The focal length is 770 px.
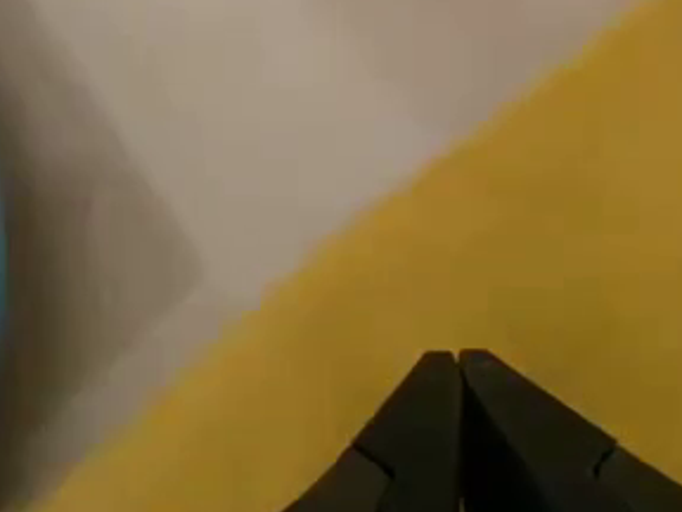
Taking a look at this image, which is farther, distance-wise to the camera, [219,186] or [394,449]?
[219,186]

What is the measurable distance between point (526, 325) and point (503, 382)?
0.033 metres

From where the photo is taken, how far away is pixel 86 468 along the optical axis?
13.3 centimetres

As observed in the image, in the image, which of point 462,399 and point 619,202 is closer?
point 462,399

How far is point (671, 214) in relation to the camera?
0.396 feet

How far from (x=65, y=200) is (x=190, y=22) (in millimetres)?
43

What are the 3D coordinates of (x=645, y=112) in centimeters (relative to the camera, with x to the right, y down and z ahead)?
(5.1, -2.4, 12.5)

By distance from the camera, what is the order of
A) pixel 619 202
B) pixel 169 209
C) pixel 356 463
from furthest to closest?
pixel 169 209
pixel 619 202
pixel 356 463

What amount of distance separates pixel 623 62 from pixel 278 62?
0.063 m

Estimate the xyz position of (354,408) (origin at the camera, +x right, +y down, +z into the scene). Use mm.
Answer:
(2, 25, 125)

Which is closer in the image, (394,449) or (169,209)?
(394,449)

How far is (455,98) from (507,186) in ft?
0.063

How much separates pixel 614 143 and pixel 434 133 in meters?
0.030

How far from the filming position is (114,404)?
139mm

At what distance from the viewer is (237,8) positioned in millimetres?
151

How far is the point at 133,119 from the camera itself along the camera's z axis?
0.151 meters

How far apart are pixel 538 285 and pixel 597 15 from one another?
0.049 metres

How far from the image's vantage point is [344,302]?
129 mm

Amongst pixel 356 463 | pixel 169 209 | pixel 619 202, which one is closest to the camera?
pixel 356 463

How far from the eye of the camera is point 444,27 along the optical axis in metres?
0.138

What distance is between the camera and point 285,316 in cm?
13.1

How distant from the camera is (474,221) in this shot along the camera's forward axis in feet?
0.418

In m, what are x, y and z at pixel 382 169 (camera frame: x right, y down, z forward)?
(0.008, -0.015, 0.135)
